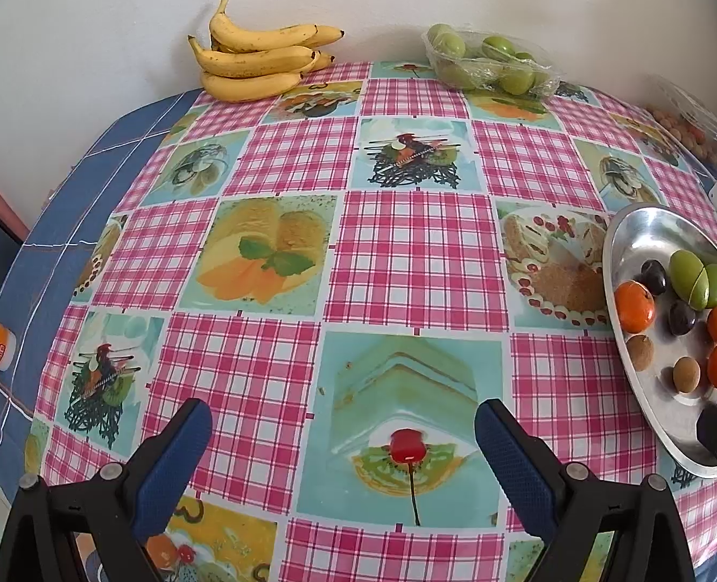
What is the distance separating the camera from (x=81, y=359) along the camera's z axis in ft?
0.73

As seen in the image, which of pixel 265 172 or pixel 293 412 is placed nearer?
pixel 293 412

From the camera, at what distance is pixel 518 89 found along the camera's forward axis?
1.126 ft

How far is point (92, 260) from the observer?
0.29 metres

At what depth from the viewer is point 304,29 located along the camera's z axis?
362 mm

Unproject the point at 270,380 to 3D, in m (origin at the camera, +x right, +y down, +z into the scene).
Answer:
(-0.056, 0.057, 0.200)

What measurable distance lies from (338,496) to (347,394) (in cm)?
6.2

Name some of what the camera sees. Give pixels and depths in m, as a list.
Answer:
- pink checked dessert-print oilcloth (413, 263): 0.235 m

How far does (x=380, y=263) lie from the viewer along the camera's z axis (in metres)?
0.24

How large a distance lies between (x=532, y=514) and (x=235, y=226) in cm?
28.7

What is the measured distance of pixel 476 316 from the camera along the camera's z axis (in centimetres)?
20.9

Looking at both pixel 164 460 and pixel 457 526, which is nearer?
pixel 164 460

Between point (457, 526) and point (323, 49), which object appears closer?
point (457, 526)

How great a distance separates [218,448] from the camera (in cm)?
17.7

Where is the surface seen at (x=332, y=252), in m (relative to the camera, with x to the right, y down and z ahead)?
(-0.019, -0.029, 0.247)

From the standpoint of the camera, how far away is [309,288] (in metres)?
0.23

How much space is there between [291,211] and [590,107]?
1.539 ft

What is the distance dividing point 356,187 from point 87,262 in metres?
0.31
